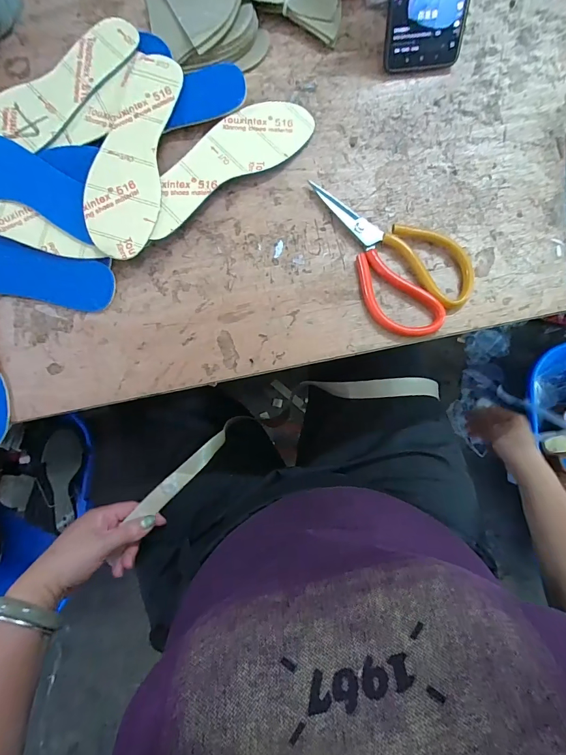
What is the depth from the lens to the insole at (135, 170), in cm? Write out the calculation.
Edges: (151, 54), (113, 259)
Actual size parallel to the image plane ≈ 21.1 cm
Size in the image = √((151 - 113)² + (259 - 54)²) = 208 px
Focal length ≈ 370 px
Distance from the camera = focal length × actual size / size in the image = 370 × 21.1 / 208 = 37.5 cm
